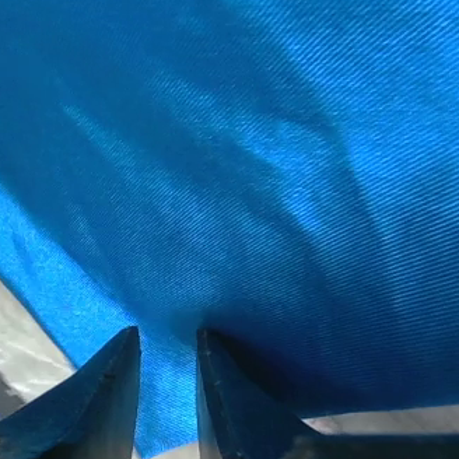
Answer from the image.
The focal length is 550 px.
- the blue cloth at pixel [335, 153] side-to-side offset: right 1 in
